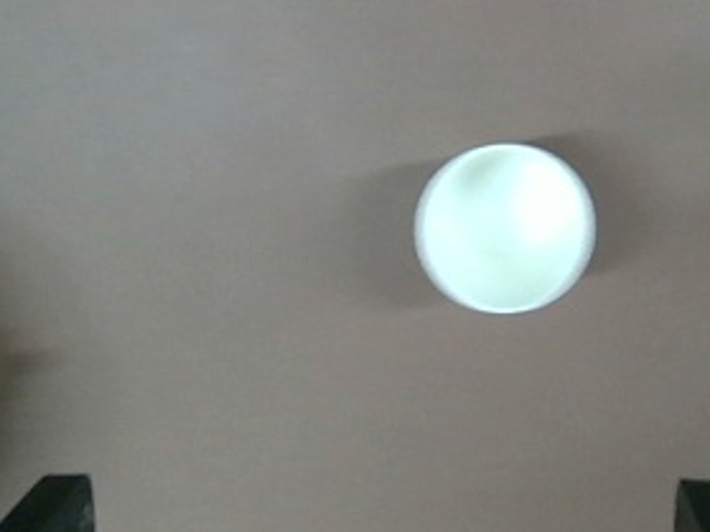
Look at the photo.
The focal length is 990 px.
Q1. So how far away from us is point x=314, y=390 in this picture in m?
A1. 0.560 m

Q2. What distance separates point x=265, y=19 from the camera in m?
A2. 0.521 m

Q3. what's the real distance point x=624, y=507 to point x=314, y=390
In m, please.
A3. 0.184 m

